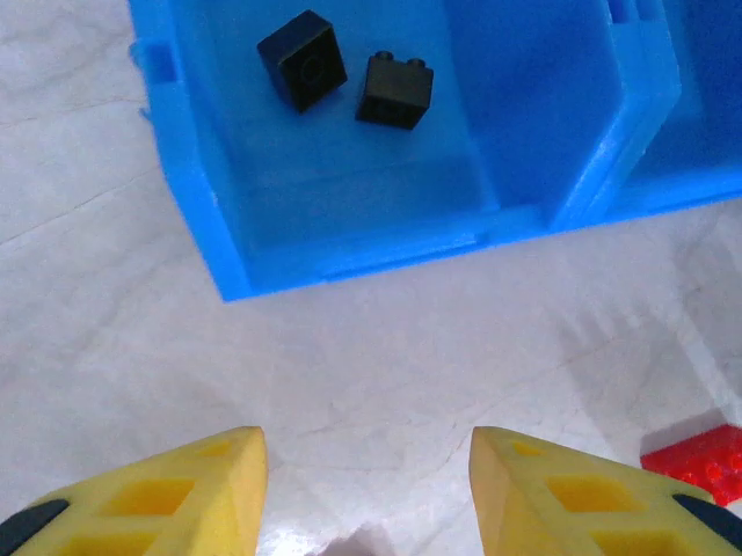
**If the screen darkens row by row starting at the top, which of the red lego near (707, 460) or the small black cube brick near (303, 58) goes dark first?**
The small black cube brick

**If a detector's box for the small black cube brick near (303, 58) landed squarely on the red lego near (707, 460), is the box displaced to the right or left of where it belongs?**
Right

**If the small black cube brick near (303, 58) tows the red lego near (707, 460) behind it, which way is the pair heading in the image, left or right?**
Left

